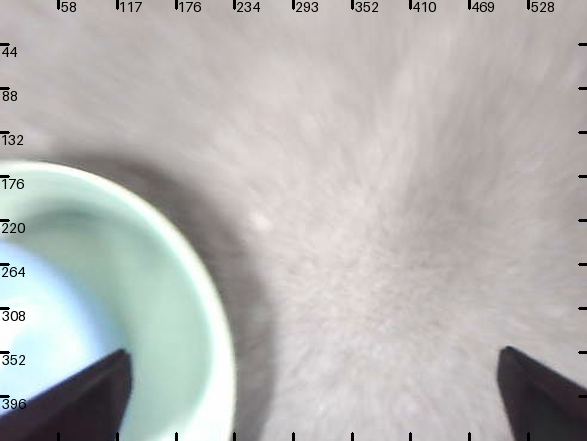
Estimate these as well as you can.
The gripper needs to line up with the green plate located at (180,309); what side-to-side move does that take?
6.1 centimetres left

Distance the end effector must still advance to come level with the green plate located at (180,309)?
10.8 centimetres

